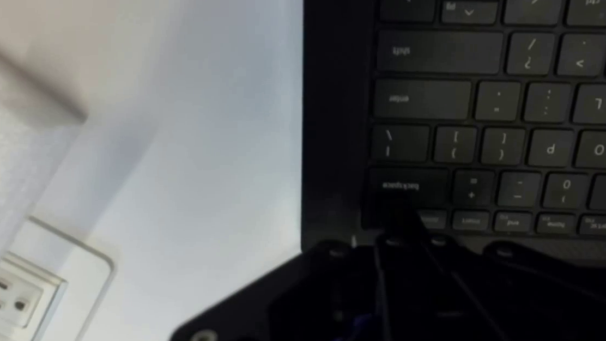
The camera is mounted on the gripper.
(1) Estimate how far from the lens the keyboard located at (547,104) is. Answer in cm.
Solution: 15.4
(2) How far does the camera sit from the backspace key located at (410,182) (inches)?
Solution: 6.6
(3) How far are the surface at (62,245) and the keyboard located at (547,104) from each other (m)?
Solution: 0.225
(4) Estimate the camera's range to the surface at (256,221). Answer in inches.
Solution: 7.4
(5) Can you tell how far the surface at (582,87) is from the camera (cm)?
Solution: 15.1
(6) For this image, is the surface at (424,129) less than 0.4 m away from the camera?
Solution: Yes
